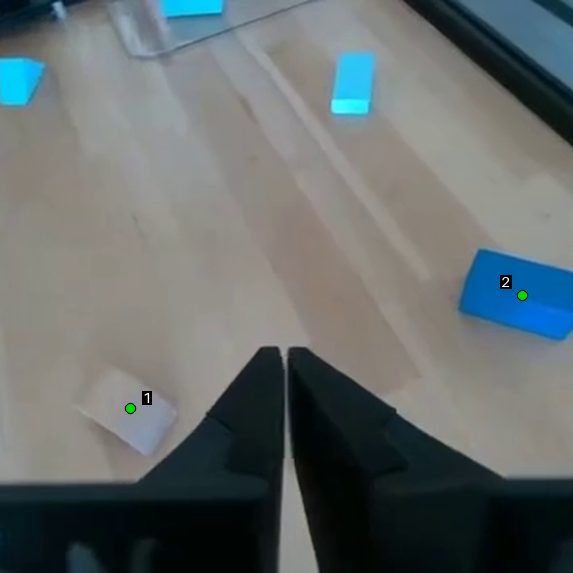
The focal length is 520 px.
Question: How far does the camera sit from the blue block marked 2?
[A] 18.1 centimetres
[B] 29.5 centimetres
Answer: [B] 29.5 centimetres

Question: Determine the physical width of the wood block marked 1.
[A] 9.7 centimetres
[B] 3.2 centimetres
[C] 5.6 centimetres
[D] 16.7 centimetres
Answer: [B] 3.2 centimetres

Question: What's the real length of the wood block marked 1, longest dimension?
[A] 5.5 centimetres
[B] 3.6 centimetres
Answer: [A] 5.5 centimetres

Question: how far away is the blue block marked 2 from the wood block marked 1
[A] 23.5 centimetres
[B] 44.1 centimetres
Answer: [A] 23.5 centimetres

